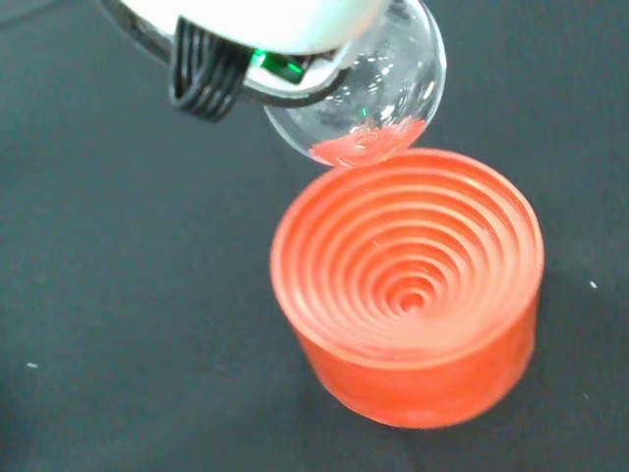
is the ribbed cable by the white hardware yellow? No, it's black
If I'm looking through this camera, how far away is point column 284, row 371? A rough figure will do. 25 centimeters
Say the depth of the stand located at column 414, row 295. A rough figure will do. 24 centimeters
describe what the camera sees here A round orange-red holder with a stepped, ringed hollow sits on a dark surface, next to a clear round glass vessel partly hidden by a white piece of hardware with black cables.
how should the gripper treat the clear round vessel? Gently, with light grip force
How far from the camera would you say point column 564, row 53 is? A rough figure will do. 34 centimeters
